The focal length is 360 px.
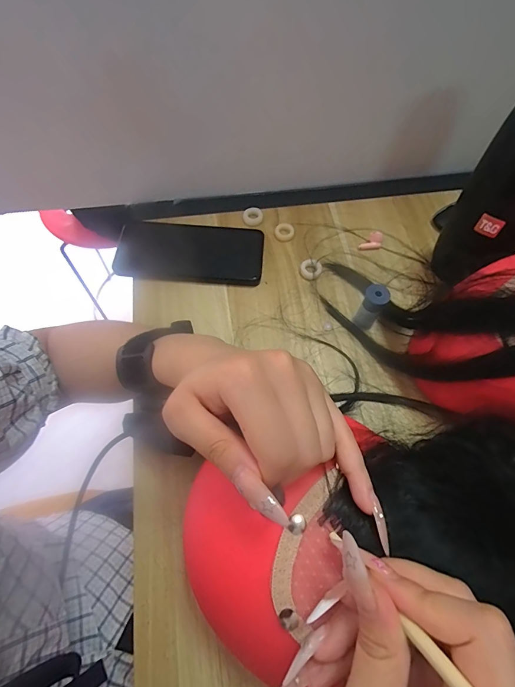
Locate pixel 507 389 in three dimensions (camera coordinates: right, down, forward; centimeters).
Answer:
(18.4, 3.4, 27.0)

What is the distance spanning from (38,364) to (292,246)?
28.2cm

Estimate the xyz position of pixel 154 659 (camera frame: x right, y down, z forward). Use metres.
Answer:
(-0.071, 0.217, 0.253)

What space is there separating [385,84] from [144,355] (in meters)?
0.389

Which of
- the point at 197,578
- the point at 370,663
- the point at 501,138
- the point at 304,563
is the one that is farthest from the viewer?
the point at 501,138

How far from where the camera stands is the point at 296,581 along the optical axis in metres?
0.177

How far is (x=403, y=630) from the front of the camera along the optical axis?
141 mm

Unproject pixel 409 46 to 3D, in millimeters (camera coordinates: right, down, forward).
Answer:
(156, -304, 371)

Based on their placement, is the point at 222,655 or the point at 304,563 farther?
the point at 222,655

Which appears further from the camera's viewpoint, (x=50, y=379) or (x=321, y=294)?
(x=321, y=294)

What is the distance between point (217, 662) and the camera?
25.2cm

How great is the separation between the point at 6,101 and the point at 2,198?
16.3cm

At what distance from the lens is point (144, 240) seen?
0.417m

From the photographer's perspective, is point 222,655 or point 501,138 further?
point 501,138

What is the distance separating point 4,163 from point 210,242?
0.743ft

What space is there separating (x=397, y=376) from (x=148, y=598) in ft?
0.906

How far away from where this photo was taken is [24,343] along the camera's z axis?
312mm

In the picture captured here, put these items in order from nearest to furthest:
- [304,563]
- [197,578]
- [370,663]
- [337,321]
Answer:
[370,663] → [304,563] → [197,578] → [337,321]

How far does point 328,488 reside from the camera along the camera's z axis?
0.633 ft

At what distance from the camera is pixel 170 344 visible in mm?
264

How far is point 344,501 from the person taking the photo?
190 mm

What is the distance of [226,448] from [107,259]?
82.9cm

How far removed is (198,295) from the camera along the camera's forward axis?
388 mm
